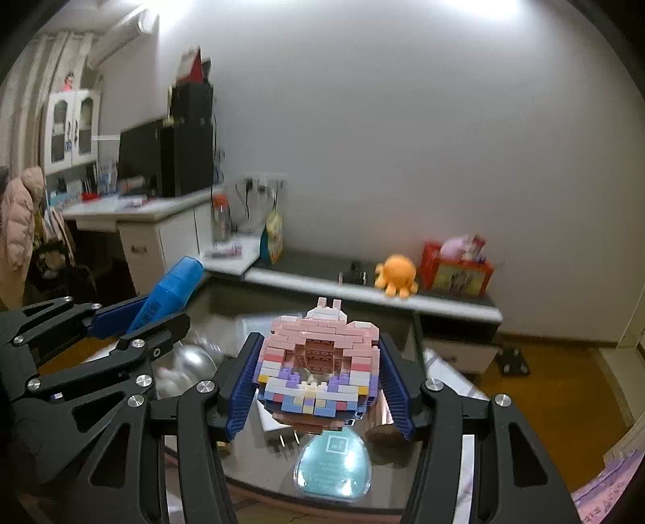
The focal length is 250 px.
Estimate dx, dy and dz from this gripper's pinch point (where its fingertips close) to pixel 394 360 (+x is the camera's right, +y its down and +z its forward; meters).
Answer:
(0.028, -0.005, -0.041)

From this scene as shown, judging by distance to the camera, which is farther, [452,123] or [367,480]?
[452,123]

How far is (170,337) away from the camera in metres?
0.117

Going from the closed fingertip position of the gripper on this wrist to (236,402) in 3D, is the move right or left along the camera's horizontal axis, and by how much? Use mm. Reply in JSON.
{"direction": "left", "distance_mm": 27}

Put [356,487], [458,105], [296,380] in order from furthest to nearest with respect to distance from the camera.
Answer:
1. [458,105]
2. [356,487]
3. [296,380]

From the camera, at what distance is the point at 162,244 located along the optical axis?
0.872 meters

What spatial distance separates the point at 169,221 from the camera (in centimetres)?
88.9

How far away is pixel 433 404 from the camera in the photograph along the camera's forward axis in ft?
0.212

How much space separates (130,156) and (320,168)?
1.206 meters

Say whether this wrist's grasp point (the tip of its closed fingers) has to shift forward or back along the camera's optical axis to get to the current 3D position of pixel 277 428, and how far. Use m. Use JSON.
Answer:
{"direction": "forward", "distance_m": 0.044}

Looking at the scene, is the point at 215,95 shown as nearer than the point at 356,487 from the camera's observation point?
No

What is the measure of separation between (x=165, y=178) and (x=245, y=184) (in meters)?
0.430

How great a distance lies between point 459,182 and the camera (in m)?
0.998

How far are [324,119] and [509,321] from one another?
160.1 cm

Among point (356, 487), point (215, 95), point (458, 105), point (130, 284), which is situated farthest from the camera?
point (130, 284)

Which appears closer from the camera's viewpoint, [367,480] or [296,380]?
[296,380]

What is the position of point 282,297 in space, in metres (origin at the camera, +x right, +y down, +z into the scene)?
(-0.045, 0.027, 0.316)

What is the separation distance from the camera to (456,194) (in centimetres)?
102.9

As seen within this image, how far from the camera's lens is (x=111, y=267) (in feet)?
5.757

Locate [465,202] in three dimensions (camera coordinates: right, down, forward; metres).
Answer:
(0.728, -0.366, 1.032)

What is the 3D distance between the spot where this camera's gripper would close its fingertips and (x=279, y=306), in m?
0.195

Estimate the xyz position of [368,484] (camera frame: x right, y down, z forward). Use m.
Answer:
(0.036, 0.145, 0.126)

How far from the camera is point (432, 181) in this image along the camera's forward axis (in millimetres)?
1031

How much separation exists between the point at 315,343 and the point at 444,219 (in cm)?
121.8

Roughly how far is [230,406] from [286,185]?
1.232m

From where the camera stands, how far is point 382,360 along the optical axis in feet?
0.319

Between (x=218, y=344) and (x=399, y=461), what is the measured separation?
239mm
